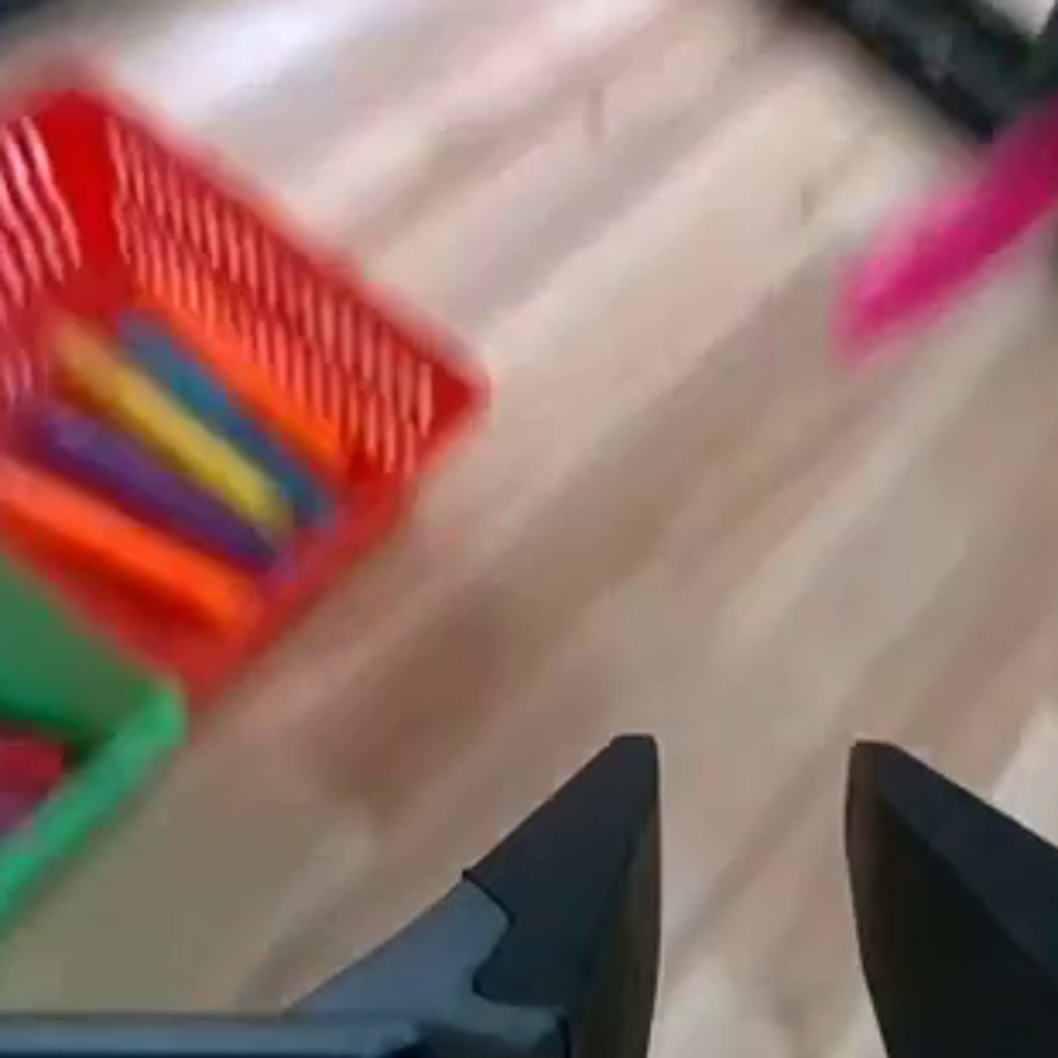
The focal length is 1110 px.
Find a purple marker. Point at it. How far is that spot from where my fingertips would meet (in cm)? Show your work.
Where the fingertips would meet: at (775, 799), depth ≈ 11.0 cm
Purple marker: at (73, 443), depth ≈ 30.6 cm
Ahead = object depth - fingertip depth = 30.6 - 11.0 = 19.6 cm
Right of the fingertips ≈ -17.6 cm
Down from the fingertips ≈ -6.4 cm
Total distance = √(ahead² + right² + down²) = √(19.6² + (-17.6)² + (-6.4)²) = 27.1 cm
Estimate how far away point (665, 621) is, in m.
0.348
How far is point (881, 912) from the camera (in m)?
0.094
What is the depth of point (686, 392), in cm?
38.6
